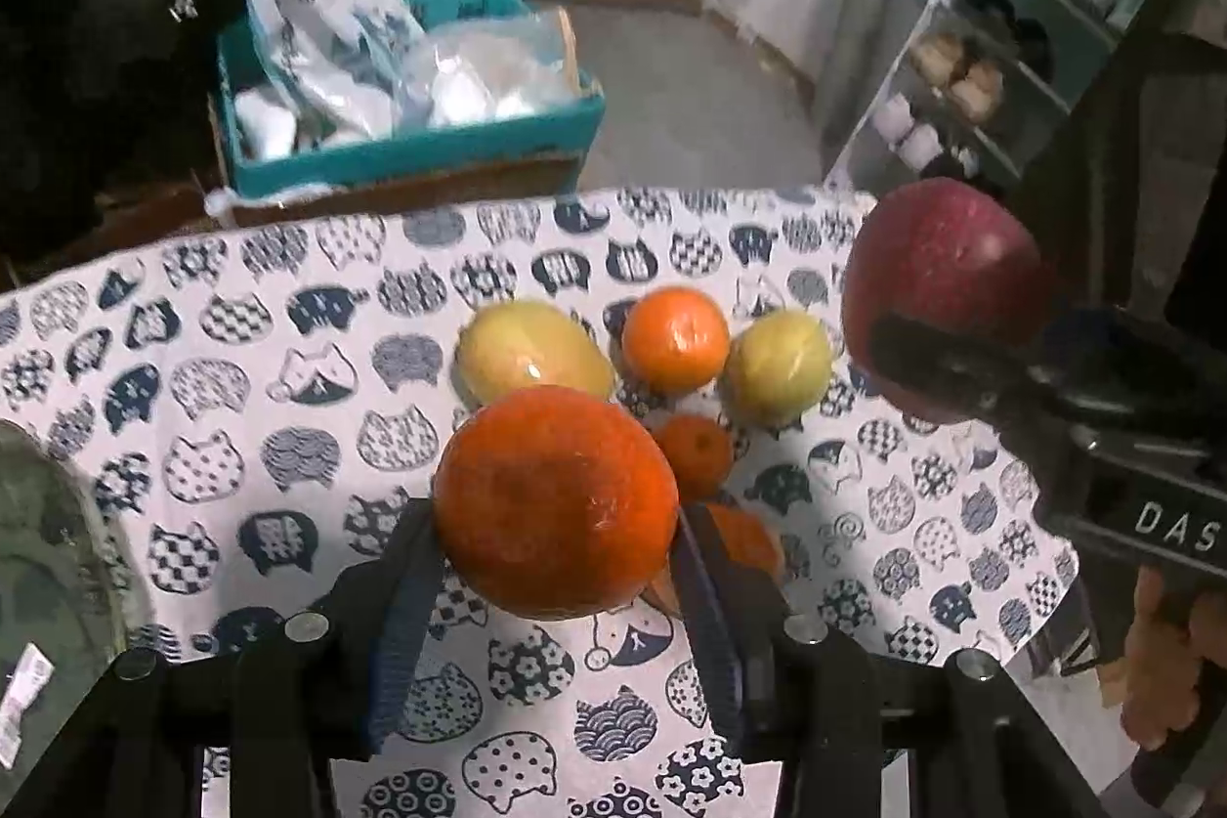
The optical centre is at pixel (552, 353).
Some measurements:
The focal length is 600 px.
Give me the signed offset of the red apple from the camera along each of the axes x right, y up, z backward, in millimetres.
[98, 27, -128]
